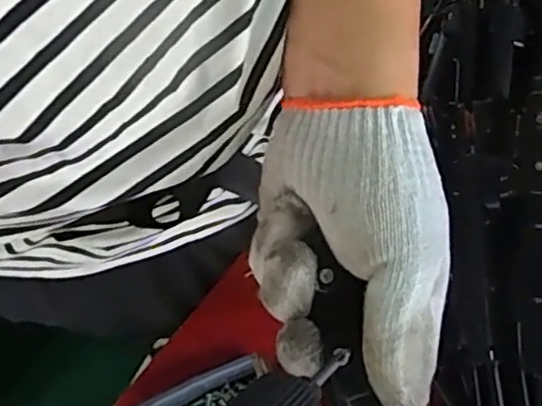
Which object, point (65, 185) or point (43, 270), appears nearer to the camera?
point (65, 185)

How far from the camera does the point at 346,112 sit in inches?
10.59

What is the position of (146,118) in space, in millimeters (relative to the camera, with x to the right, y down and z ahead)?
(-51, -37, 290)

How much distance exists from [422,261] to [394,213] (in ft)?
0.076

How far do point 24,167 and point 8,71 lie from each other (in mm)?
52

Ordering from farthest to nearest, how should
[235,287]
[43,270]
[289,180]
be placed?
[235,287] > [43,270] > [289,180]

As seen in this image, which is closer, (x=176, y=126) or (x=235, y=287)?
(x=176, y=126)

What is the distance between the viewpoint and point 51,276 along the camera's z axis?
0.458 meters

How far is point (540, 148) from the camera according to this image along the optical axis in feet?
1.606

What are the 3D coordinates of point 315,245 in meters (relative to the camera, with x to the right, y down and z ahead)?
(0.021, 0.018, 0.281)

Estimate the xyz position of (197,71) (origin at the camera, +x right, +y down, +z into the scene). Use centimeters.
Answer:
(-3.0, -5.9, 28.7)

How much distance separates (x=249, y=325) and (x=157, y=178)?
291 mm

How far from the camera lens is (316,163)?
272 mm

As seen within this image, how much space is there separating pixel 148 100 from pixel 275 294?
3.92 inches

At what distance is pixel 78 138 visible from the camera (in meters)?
0.275

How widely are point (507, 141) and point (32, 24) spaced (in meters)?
0.398

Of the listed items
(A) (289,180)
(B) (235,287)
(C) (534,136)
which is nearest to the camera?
(A) (289,180)

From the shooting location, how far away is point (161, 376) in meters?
0.568

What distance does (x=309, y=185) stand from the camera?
273 mm

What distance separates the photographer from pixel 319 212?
27.2 cm

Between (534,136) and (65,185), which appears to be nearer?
(65,185)

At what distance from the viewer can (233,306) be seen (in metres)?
0.581

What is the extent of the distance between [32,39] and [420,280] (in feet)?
0.557
